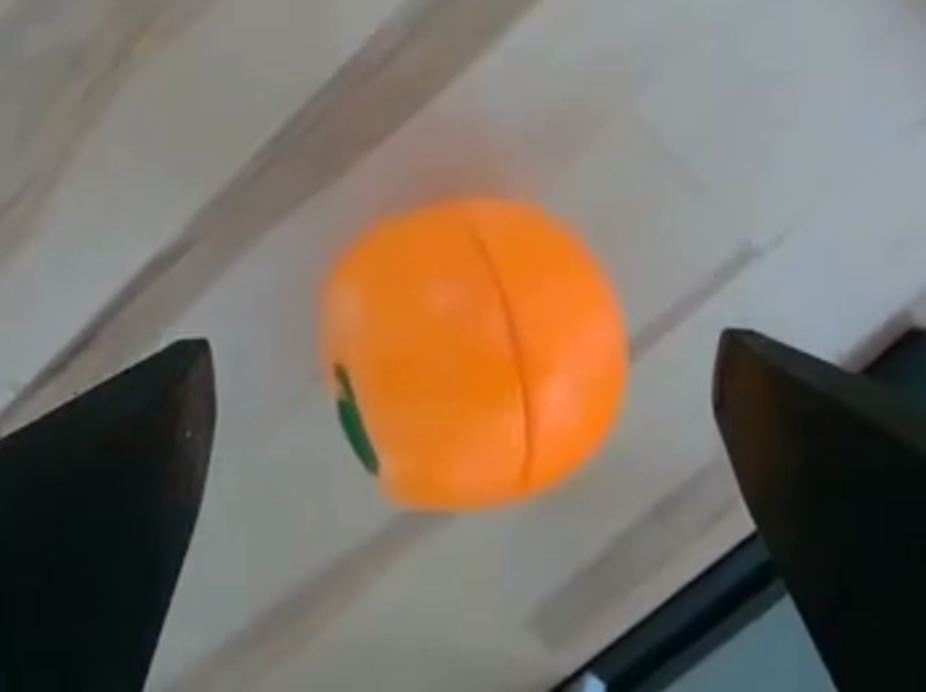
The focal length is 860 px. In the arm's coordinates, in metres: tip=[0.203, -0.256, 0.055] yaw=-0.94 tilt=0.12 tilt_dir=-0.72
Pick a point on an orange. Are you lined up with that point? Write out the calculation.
Orange: at (473, 388)
Spot straight below the gripper: (435, 307)
Offset right in the image ≈ 0.005 m
Offset up in the image ≈ -0.011 m
Image right, in the arm's axes = (cos(yaw), sin(yaw)) = (cos(-0.94), sin(-0.94)) = (0.590, -0.808)
Image up, in the arm's axes = (-sin(yaw), cos(yaw)) = (0.808, 0.590)
Move = offset right × image right + offset up × image up = 0.005 × (0.590, -0.808) + (-0.011) × (0.808, 0.590) = (-0.006, -0.011) m
Target = tip + move = (0.203, -0.256) + (-0.006, -0.011) = (0.197, -0.267) m
Length of the move = √((-0.006)² + (-0.011)²) = 0.013 m
Lined up (within 0.02 m)? 0.013 < 0.02, so yes
